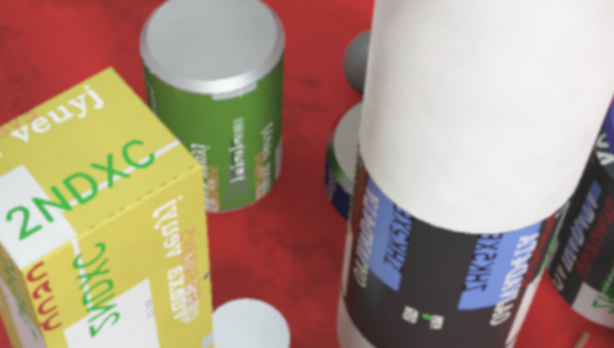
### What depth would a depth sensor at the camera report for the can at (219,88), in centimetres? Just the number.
51.6

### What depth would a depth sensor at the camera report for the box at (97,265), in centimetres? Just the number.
36.7

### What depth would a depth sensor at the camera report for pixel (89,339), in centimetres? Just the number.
39.8

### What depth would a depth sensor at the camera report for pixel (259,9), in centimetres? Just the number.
54.6

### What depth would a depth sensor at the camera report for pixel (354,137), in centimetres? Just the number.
59.4

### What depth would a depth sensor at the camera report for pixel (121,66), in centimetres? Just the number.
66.7

